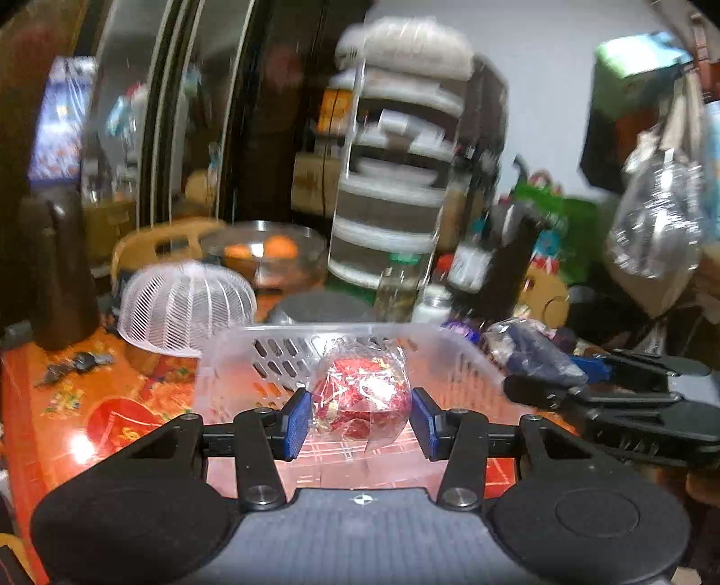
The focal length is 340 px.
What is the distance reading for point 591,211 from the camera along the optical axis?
0.904 meters

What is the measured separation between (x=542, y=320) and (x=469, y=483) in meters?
1.025

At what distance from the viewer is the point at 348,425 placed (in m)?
0.131

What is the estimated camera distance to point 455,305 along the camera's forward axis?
0.566m

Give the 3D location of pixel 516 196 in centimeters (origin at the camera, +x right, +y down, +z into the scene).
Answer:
(61.1, -46.7, 114.0)

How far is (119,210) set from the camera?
1003 millimetres

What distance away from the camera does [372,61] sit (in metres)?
0.508

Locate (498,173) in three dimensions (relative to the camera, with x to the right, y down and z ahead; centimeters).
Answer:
(56.5, -58.4, 118.7)

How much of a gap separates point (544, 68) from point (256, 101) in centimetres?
116.8

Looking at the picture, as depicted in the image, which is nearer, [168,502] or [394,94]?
[168,502]

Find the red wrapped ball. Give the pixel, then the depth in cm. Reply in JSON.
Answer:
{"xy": [362, 401], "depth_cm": 13.2}

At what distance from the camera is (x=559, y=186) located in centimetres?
108.9

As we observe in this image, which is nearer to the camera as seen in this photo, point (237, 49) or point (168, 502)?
point (168, 502)

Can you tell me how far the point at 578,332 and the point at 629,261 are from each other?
46.5 cm

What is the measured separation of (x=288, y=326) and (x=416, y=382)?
0.586ft

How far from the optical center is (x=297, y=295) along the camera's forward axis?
1.822 ft

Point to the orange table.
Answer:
[58, 432]

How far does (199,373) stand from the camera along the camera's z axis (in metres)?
0.259

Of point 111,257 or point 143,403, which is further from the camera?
point 111,257

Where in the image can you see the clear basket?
(252, 356)
